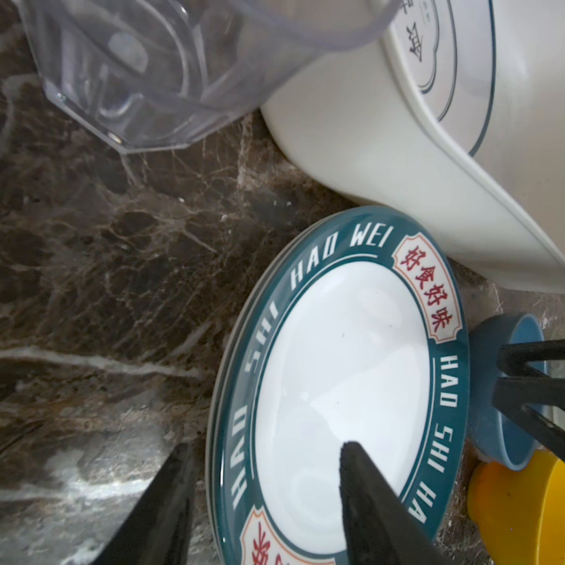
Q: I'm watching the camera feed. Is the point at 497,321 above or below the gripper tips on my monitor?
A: above
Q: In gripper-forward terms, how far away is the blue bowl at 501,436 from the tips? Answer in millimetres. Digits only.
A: 94
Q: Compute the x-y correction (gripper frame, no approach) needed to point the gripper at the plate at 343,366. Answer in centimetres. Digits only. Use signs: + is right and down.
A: [4.5, 3.0]
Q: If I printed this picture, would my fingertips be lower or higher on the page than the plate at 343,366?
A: lower
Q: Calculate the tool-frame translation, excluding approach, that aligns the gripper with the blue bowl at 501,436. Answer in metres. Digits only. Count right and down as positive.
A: [0.171, 0.107]
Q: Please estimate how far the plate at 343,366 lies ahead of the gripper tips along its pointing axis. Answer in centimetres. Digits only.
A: 7.6
